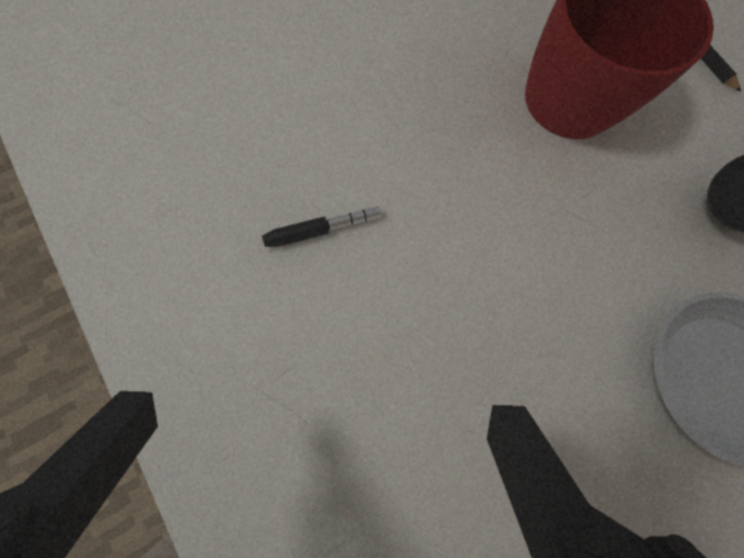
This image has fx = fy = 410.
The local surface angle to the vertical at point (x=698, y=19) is 1 degree.
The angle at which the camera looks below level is 74 degrees.
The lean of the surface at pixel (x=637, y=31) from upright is 7 degrees.
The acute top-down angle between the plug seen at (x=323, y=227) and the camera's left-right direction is 17 degrees.
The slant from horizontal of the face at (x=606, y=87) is 87 degrees.
